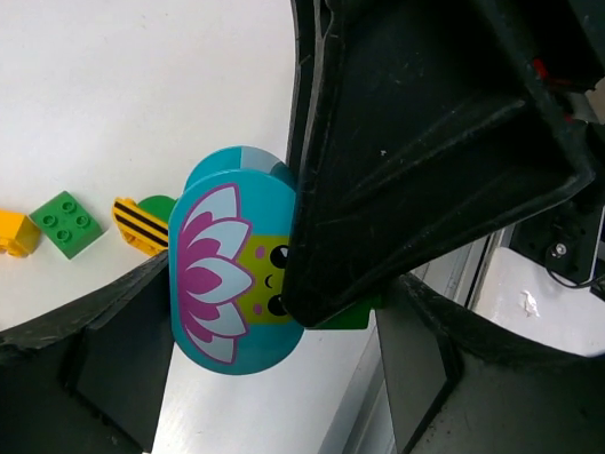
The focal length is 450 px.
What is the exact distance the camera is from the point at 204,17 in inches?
17.81

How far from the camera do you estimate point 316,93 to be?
3.87 inches

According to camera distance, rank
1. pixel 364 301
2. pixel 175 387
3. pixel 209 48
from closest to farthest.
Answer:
pixel 364 301, pixel 175 387, pixel 209 48

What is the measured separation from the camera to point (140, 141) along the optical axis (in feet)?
1.25

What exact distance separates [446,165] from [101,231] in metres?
0.30

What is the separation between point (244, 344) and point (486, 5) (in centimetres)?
10.2

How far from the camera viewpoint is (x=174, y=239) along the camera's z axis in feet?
0.39

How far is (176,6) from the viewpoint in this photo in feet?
1.49

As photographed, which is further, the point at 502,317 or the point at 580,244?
the point at 580,244

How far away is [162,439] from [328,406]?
112mm

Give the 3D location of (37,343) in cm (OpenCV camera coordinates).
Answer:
(-4.5, 2.0, 7.5)

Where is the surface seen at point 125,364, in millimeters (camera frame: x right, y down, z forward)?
(-39, 30, 99)

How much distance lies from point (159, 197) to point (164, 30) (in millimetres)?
207

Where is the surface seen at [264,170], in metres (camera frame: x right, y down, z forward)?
(-0.010, -0.015, 0.117)

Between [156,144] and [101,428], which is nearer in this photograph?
[101,428]

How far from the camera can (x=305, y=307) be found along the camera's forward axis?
0.12 m

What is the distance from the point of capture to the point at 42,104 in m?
0.38

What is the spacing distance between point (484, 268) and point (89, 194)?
330 mm

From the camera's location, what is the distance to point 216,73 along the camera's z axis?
16.70 inches

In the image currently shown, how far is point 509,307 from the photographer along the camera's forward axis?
0.36 metres

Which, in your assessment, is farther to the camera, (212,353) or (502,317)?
(502,317)

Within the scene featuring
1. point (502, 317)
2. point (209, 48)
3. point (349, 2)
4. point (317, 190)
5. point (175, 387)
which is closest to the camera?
point (349, 2)

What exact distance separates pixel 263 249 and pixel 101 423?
0.06 metres
